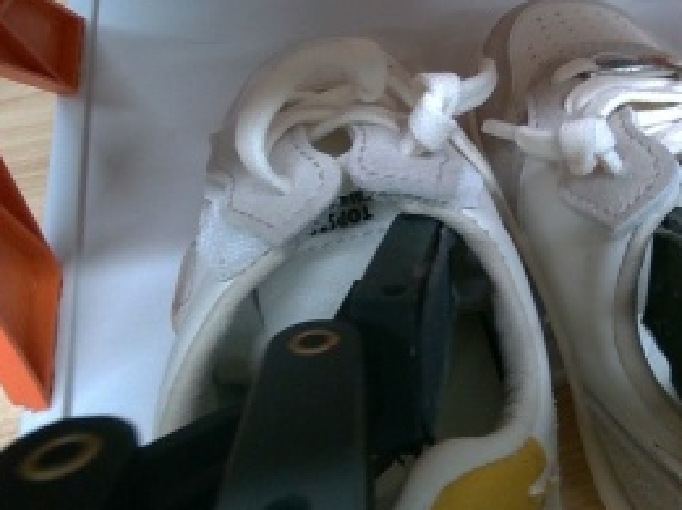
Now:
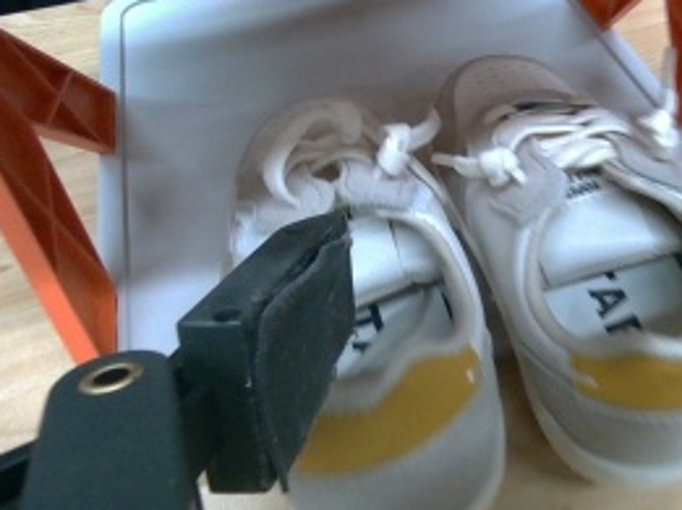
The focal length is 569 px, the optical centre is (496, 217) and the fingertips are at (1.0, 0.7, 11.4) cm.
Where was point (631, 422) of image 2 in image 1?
out of view
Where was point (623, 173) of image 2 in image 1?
out of view
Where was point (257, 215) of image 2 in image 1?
[230, 196]
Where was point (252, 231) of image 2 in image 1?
[223, 216]
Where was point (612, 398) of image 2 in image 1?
out of view
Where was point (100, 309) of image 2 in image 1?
[38, 295]
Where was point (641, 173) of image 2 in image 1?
out of view
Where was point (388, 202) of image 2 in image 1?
[421, 190]
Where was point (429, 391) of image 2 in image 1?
out of view
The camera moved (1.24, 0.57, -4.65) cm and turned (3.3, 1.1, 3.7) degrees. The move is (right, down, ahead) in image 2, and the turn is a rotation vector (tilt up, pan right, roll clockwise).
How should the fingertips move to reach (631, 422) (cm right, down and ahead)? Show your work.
Same point in image 1: out of view, so can't triangulate
Depth by eye ≈ 13.5 cm
Right of the camera = (x − centre x) × depth / focal length = (631 − 496) × 13.5 / 569 = 3.2 cm
Down from the camera = (y − centre y) × depth / focal length = (422 − 217) × 13.5 / 569 = 4.9 cm
From the fingertips = (right, down, depth) − fingertips = (3.2, 4.9, 13.5) − (1.0, 0.7, 11.4) = (2.2, 4.2, 2.1) cm
If I closed now, would that point be between the fingertips? no
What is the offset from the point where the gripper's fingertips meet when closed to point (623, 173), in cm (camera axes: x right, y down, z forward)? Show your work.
Same point in image 1: out of view, so can't triangulate
Depth by eye ≈ 15.2 cm
Right of the camera = (x − centre x) × depth / focal length = (623 − 496) × 15.2 / 569 = 3.4 cm
Down from the camera = (y − centre y) × depth / focal length = (173 − 217) × 15.2 / 569 = -1.2 cm
From the fingertips = (right, down, depth) − fingertips = (3.4, -1.2, 15.2) − (1.0, 0.7, 11.4) = (2.4, -1.9, 3.8) cm
If I closed now, would that point be between the fingertips? no
